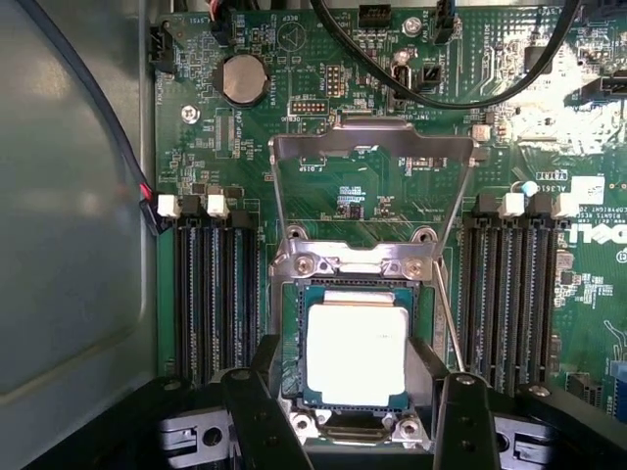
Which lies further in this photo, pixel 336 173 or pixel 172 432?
pixel 336 173

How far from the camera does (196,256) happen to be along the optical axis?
0.169m

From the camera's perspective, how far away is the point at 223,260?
169 millimetres

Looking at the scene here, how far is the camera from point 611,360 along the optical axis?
16.4cm

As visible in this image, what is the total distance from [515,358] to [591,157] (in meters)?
0.090

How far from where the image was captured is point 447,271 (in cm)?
16.6

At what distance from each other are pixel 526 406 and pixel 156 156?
166 millimetres

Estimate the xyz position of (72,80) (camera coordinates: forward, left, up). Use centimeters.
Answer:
(12.2, 7.7, 5.1)

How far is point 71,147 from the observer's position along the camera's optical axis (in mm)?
122

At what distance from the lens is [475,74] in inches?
6.30

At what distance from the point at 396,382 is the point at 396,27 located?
0.150 meters

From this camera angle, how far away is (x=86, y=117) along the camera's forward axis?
13.0 centimetres

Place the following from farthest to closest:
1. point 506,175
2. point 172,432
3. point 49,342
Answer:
point 506,175 > point 49,342 > point 172,432

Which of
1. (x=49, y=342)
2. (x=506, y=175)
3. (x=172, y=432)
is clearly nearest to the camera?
(x=172, y=432)

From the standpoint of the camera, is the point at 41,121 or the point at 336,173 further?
the point at 336,173

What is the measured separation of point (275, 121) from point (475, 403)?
0.428 feet

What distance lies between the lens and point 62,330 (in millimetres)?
120

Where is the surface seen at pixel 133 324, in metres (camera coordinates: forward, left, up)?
(0.163, 0.076, -0.036)

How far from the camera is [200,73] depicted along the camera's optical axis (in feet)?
0.552

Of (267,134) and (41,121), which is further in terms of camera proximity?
(267,134)

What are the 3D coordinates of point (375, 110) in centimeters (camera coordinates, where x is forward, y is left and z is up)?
(16.4, -2.7, 5.5)

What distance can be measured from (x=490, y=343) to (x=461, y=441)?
101 millimetres

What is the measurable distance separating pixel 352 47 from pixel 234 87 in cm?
5.4
